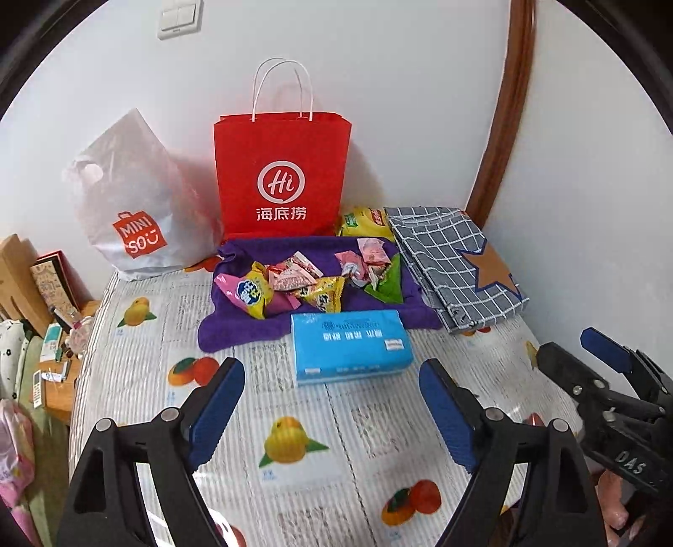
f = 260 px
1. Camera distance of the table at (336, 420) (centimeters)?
Its depth is about 30.6 centimeters.
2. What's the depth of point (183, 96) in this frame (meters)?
I'd estimate 0.321 meters.
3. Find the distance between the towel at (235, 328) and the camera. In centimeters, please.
Estimated at 35.1 centimeters.
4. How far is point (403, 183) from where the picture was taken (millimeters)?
Looks like 603 millimeters.
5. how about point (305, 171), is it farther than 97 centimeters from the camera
no
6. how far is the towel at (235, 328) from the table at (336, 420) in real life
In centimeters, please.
Approximately 18.9 centimeters.
